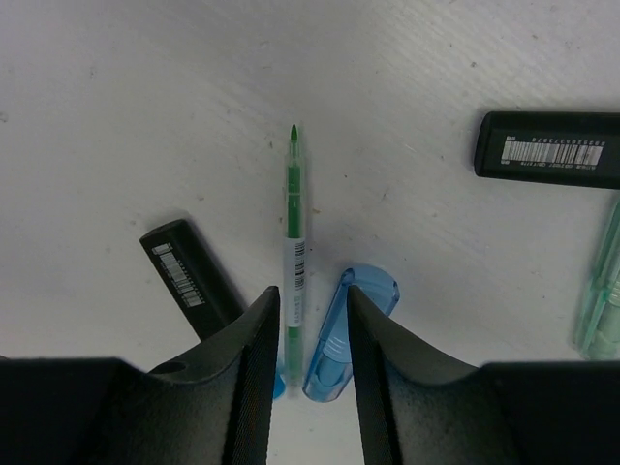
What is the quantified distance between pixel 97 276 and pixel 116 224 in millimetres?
35

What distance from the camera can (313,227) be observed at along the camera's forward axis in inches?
6.55

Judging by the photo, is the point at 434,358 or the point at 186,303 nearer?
the point at 434,358

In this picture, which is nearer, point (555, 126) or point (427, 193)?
point (555, 126)

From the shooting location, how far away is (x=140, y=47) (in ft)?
0.45

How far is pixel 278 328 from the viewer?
13.6cm

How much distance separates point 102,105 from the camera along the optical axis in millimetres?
149

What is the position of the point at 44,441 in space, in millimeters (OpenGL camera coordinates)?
(-22, -16, -30)

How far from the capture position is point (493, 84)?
5.27 inches

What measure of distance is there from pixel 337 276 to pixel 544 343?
108 millimetres

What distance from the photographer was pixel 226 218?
0.17 metres

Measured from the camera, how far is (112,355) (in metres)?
0.22

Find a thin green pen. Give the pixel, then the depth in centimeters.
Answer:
[293,212], 16.0 centimeters

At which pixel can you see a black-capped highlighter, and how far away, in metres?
[189, 277], 0.168 metres

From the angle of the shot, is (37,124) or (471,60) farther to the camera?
(37,124)

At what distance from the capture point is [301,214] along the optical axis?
0.16 m

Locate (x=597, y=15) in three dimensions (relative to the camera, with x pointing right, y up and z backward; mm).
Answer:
(91, 72, -122)

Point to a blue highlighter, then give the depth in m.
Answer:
(336, 341), 0.180 m

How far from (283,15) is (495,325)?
0.532 feet

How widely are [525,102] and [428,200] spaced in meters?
0.05
